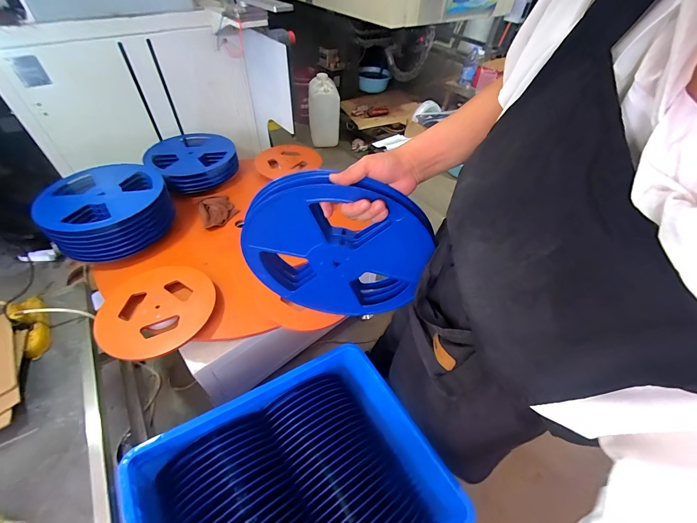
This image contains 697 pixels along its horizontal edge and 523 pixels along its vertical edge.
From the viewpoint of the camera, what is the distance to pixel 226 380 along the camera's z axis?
0.92 meters

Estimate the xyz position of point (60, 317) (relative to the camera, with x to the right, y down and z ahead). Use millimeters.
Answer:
(-778, 151, 819)

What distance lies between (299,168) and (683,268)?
1.28 meters

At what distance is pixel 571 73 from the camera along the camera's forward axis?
20.9 cm

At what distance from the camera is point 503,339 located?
0.803 feet

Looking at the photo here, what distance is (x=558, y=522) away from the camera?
2.989 feet

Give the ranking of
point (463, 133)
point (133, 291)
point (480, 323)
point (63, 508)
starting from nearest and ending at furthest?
point (480, 323) < point (463, 133) < point (63, 508) < point (133, 291)

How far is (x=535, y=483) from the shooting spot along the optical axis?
1.00 m

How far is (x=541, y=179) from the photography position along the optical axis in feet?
0.73

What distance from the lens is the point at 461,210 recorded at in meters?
0.30

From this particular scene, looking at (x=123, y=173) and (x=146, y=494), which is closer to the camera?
(x=146, y=494)

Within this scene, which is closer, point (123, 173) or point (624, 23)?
point (624, 23)

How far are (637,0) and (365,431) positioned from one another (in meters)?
0.88

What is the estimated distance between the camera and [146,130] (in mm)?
1211

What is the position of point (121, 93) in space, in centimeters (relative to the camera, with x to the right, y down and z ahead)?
(-84.3, -62.6, 112.9)

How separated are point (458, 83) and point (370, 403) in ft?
8.25

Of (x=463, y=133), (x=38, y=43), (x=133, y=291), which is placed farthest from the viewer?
(x=38, y=43)

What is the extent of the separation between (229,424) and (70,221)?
69.5cm

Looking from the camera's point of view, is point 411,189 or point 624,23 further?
point 411,189

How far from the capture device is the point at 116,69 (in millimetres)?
1082

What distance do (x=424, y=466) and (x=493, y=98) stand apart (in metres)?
0.82

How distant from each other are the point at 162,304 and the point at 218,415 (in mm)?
317

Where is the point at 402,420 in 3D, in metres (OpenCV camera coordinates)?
(0.139, 0.408, 0.778)
